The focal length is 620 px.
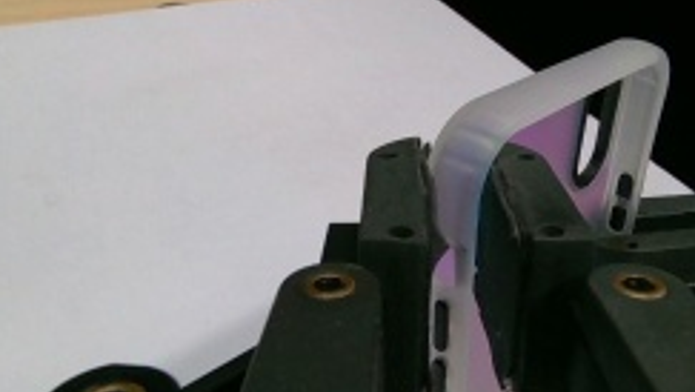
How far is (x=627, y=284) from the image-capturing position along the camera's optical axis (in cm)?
7.0

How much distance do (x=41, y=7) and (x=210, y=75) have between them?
134mm

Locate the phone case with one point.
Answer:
(547, 121)

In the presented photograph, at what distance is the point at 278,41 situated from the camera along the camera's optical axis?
46.8 cm

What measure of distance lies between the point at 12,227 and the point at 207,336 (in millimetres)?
100

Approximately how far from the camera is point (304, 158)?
0.38m

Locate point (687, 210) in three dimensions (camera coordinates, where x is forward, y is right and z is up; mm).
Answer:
(166, 96, -4)

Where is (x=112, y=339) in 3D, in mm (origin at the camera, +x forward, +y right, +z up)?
(265, -95, -58)

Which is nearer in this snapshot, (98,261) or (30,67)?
(98,261)

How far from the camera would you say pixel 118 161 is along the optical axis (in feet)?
1.11

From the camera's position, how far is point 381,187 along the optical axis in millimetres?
95

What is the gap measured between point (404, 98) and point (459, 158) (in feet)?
1.22

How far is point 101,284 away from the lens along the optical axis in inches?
11.08

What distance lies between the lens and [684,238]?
14.5 centimetres

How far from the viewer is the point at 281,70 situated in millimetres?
442

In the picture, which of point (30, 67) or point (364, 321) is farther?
point (30, 67)
